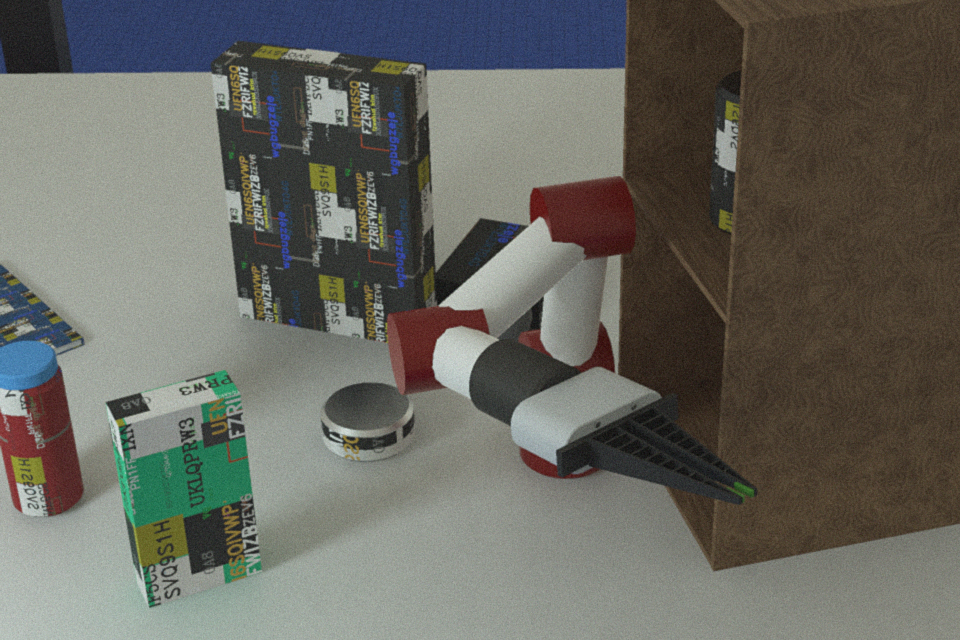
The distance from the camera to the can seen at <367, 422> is 1.5m.
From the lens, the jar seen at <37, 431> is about 1.4m away.
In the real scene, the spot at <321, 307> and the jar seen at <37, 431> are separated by 0.4m, point to point.
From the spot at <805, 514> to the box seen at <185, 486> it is 0.5m.
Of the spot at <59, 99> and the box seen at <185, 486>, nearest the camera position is the box seen at <185, 486>.
